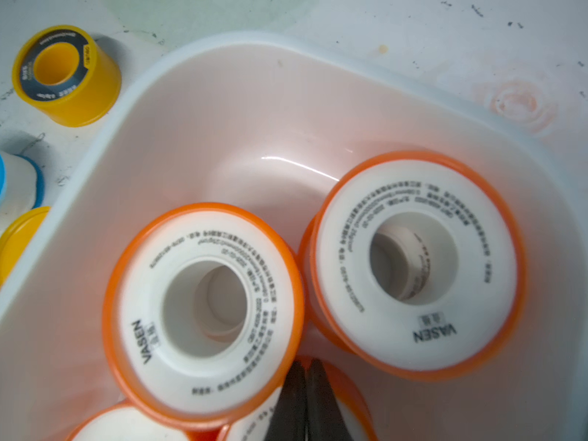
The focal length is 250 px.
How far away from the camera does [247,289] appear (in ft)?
0.275

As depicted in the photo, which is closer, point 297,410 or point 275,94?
point 297,410

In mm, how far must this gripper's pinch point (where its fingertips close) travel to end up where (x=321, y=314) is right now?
21

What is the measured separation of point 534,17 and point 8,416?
0.333 meters

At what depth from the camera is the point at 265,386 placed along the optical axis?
0.074 m

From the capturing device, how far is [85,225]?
91 millimetres

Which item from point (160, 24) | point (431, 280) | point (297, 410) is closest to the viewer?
point (297, 410)

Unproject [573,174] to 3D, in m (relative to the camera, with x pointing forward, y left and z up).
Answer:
(0.141, -0.162, 0.025)

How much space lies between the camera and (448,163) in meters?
0.091

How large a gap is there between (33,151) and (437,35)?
278 millimetres

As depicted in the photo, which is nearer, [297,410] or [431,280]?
[297,410]

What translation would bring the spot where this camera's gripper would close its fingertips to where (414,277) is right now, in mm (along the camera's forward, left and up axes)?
(10, -48, 31)

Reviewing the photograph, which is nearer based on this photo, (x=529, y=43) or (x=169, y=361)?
(x=169, y=361)

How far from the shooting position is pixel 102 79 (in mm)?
164

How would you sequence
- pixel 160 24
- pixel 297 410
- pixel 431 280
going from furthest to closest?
1. pixel 160 24
2. pixel 431 280
3. pixel 297 410

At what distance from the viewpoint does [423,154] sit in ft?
0.305

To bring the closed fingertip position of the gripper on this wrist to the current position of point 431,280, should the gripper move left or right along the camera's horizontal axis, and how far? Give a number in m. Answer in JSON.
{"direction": "right", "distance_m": 0.050}

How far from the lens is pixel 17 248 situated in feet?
0.454

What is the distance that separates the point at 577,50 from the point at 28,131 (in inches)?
14.33

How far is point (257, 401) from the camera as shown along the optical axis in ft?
0.241

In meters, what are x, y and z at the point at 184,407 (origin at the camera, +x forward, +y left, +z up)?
(0.077, 0.034, -0.055)

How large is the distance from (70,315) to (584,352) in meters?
0.171

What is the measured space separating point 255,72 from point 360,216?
0.070 meters

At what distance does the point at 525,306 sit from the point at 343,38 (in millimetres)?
174

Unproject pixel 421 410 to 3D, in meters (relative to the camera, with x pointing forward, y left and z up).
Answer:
(0.119, -0.064, -0.088)

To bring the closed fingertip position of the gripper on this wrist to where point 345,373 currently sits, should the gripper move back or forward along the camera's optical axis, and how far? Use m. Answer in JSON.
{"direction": "forward", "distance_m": 0.031}

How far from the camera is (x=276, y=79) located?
0.348 feet
